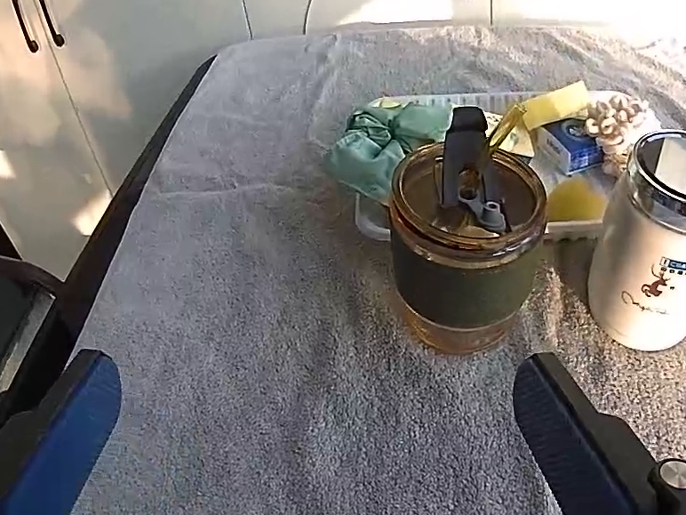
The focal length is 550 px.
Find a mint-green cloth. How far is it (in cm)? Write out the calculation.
Position in the image: (374, 140)
Edge pixels: (346, 185), (416, 103)
Span in pixels = √((416 - 346)² + (185 - 103)²) = 108 px
True span ≈ 8.2 cm
Depth = focal length · true span / span in pixels = 550 · 8.2 / 108 = 41.8 cm
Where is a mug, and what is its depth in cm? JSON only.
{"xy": [671, 233], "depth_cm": 25.3}
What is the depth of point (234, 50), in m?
0.761
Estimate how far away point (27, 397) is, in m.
0.353
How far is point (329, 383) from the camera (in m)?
0.332
